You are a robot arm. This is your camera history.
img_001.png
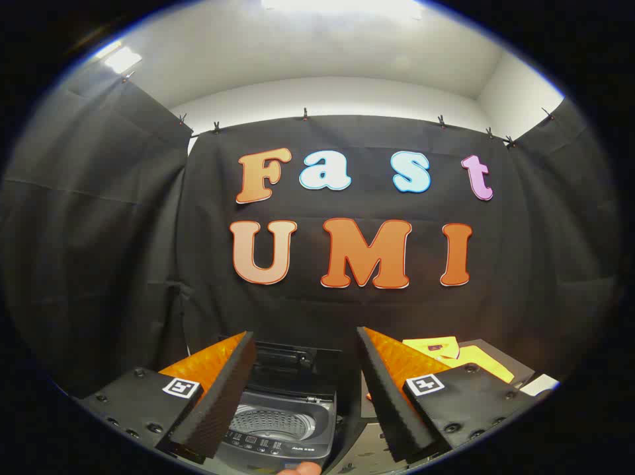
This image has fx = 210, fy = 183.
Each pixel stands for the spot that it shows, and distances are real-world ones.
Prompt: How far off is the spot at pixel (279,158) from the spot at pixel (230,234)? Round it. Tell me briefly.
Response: About 0.52 m apart.

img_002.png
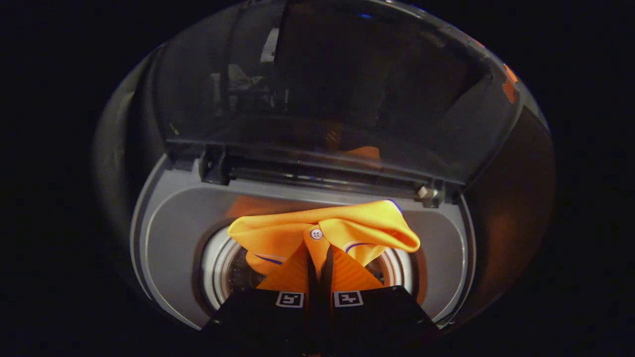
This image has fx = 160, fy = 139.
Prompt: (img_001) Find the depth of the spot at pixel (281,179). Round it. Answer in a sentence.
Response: It's 1.01 m away.

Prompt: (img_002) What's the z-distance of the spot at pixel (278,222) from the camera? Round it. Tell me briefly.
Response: 0.14 m from the camera.

